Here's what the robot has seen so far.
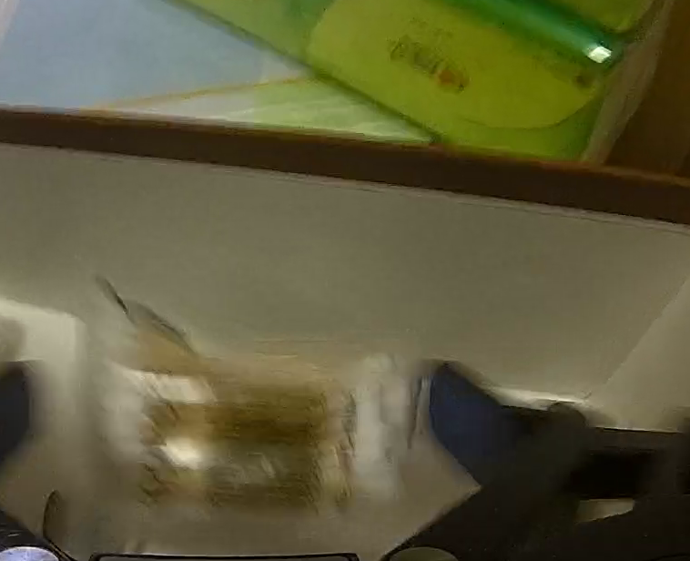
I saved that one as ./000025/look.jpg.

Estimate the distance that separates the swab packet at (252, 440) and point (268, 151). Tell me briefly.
0.057 m

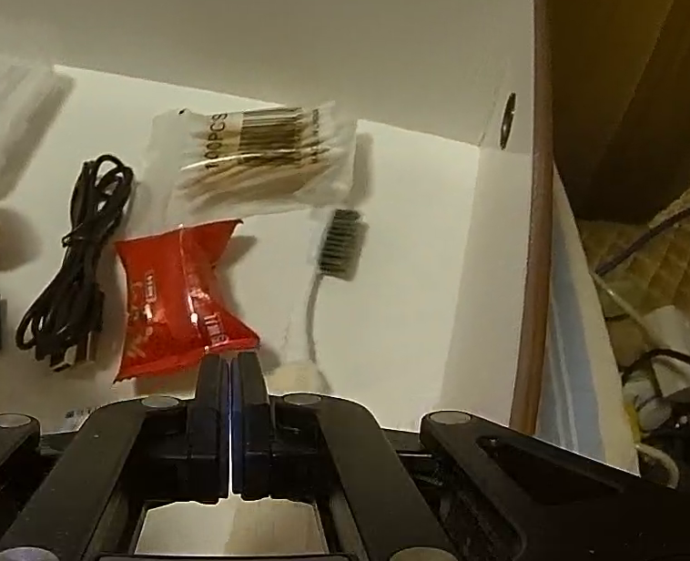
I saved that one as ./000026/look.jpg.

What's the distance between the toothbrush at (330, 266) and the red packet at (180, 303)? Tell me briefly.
Straight line: 0.064 m.

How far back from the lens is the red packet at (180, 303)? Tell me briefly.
Estimated at 0.231 m.

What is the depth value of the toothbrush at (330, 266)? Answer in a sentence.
That's 0.268 m.

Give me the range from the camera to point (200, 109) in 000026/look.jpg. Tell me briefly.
0.313 m or so.

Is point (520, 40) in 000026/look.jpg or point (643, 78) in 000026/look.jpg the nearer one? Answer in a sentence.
Point (520, 40) in 000026/look.jpg is in front.

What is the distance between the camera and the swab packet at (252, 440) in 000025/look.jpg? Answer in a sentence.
It's 0.126 m away.

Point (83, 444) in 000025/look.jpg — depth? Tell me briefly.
Somewhere near 0.216 m.

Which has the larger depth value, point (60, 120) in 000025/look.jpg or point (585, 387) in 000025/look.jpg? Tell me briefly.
Probably point (585, 387) in 000025/look.jpg.

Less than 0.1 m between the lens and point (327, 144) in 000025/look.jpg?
No.

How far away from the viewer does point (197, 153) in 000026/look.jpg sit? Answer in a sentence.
I'd say 0.271 m.

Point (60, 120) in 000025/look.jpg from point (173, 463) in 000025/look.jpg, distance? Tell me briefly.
Straight line: 0.079 m.

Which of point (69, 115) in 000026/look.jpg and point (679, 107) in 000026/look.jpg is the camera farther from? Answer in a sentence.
Point (679, 107) in 000026/look.jpg sits farther back.

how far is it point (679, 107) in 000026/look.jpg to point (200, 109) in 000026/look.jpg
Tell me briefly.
Close to 0.622 m.

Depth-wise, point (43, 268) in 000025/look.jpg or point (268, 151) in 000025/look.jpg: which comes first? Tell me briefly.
Going with point (268, 151) in 000025/look.jpg.

